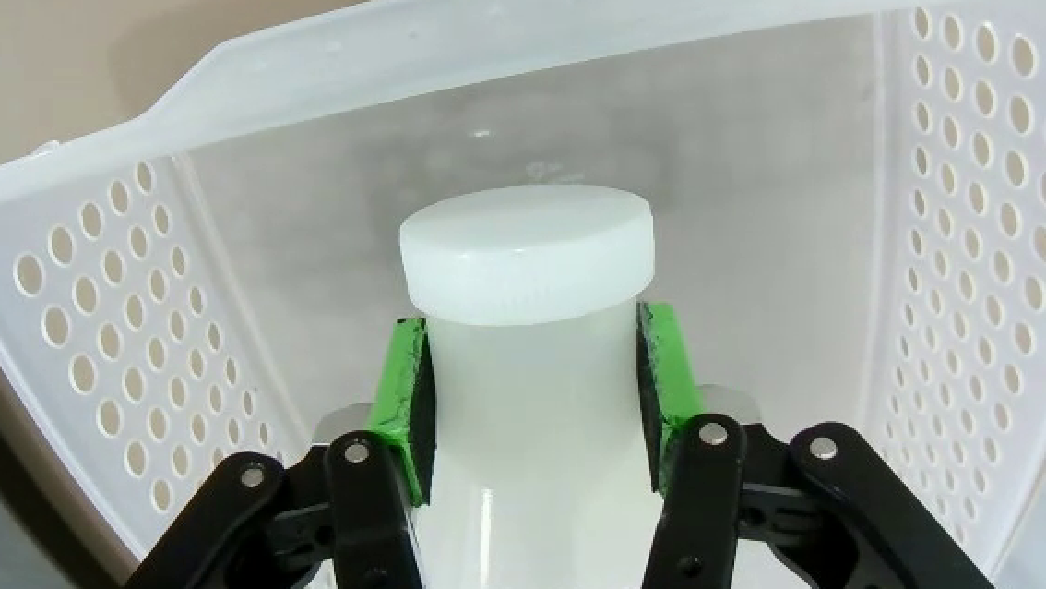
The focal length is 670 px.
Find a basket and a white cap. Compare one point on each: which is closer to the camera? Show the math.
Basket: pixel (864, 144), depth ≈ 16.6 cm
White cap: pixel (548, 252), depth ≈ 12.0 cm
Compare the depths: 12.0 < 16.6
Answer: white cap
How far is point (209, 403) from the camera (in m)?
0.159
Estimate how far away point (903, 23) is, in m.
0.148
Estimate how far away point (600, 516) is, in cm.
13.4
